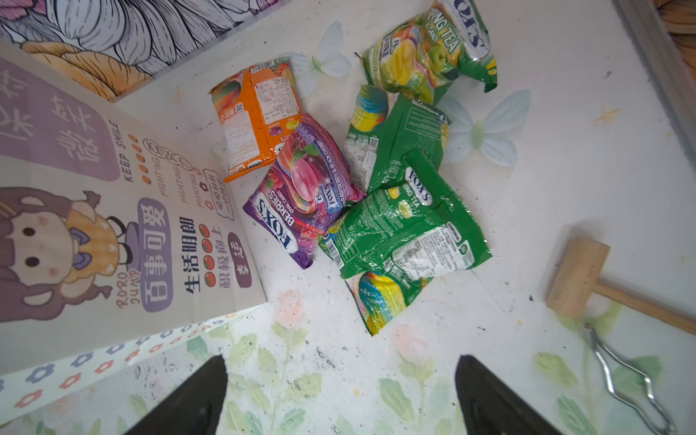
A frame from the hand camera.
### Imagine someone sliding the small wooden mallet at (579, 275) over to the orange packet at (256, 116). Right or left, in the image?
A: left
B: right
A: left

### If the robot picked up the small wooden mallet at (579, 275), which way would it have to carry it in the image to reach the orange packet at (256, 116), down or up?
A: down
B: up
B: up

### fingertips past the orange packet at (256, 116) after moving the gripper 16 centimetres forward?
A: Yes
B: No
B: No

